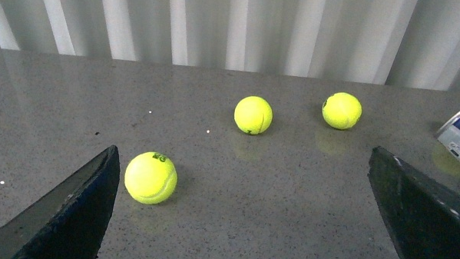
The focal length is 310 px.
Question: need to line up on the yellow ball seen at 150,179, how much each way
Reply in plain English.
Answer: You point straight at the yellow ball seen at 150,179 after moving 0.086m to the left and 0.205m down.

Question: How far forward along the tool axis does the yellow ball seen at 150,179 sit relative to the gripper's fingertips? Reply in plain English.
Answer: Along the tool axis, the yellow ball seen at 150,179 sits beyond the tool tip by 0.194m.

